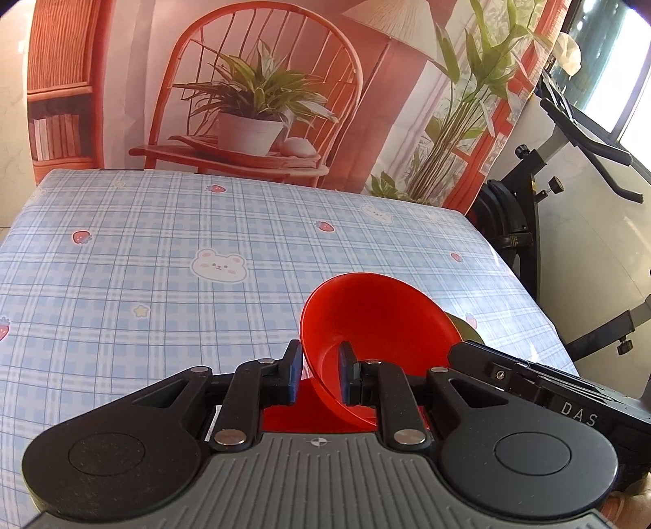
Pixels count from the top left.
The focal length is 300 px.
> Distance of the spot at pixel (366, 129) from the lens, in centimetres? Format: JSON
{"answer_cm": 62.3}
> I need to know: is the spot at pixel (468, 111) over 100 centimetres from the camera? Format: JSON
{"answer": false}
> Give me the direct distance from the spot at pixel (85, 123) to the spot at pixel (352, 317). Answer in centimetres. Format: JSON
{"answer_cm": 60.5}
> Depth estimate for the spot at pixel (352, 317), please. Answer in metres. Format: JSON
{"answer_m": 0.198}
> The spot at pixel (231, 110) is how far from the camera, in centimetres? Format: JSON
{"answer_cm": 50.6}
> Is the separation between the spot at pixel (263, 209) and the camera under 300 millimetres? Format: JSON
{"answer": false}
